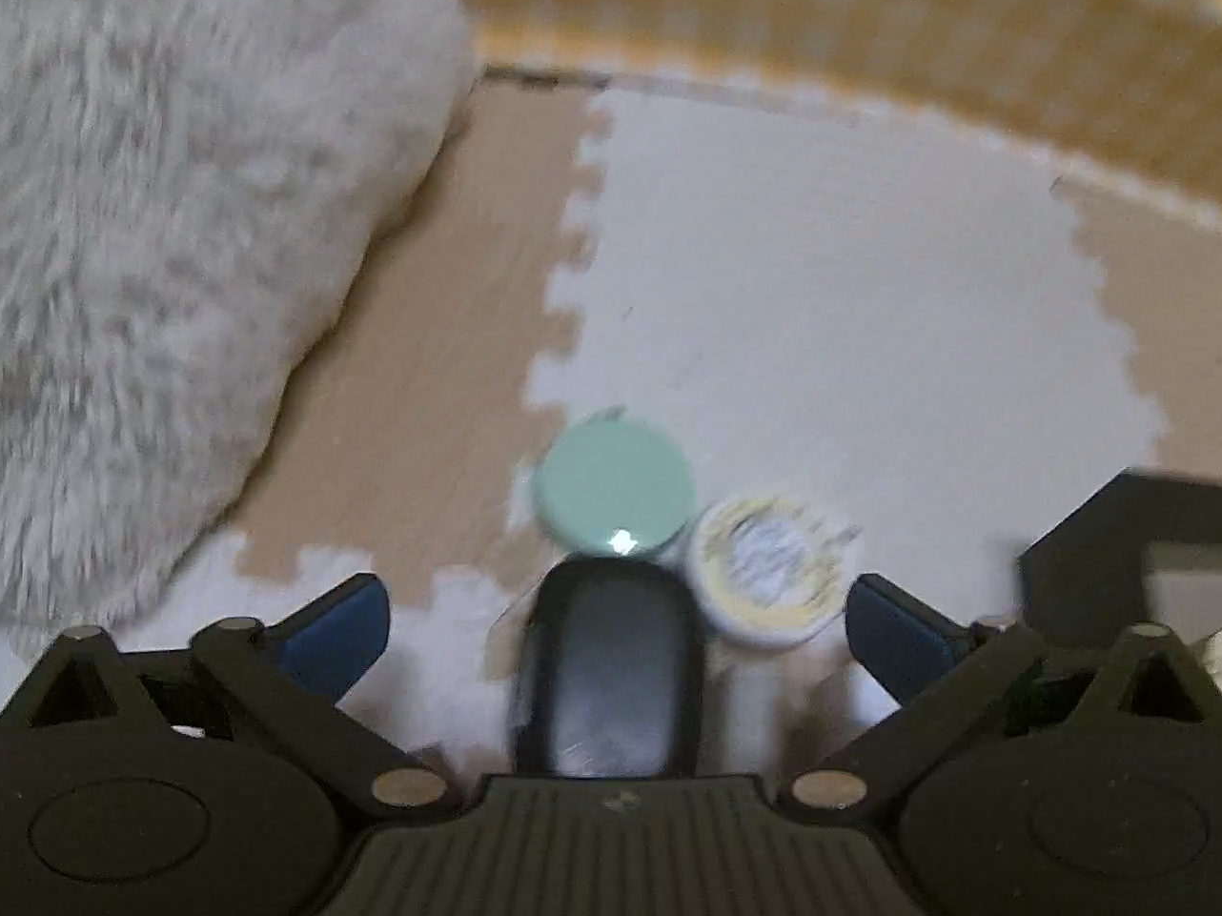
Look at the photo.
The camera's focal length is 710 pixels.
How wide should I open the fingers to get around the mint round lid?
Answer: 0.051 metres
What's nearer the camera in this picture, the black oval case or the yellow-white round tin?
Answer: the black oval case
